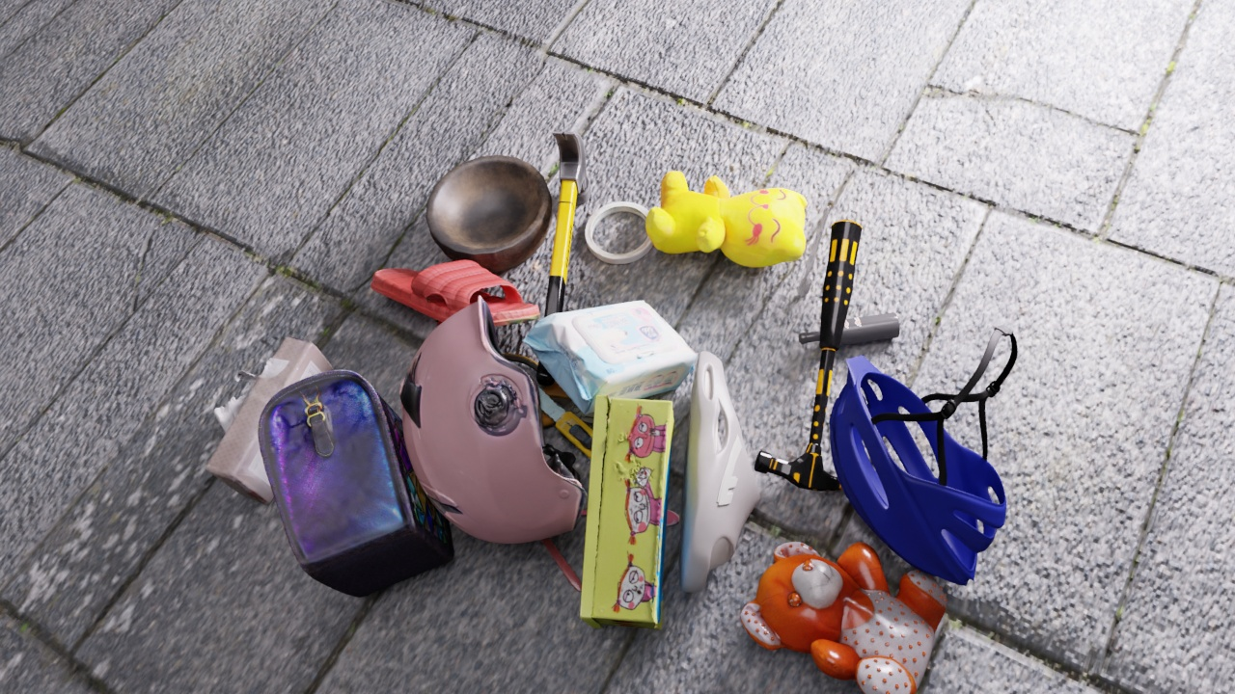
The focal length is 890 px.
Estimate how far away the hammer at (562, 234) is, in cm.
107.1
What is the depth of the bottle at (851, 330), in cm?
103.4
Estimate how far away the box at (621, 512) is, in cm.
89.7
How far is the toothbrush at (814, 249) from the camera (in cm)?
100.3
